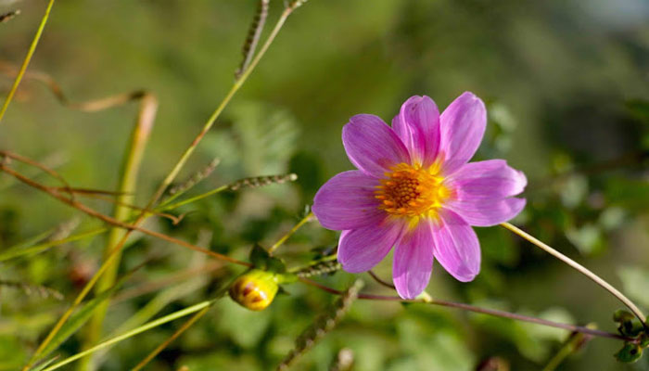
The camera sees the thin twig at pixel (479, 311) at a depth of 318 millimetres.
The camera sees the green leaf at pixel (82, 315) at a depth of 327 millimetres.
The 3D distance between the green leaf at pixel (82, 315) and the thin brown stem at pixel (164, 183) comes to 70 millimetres.
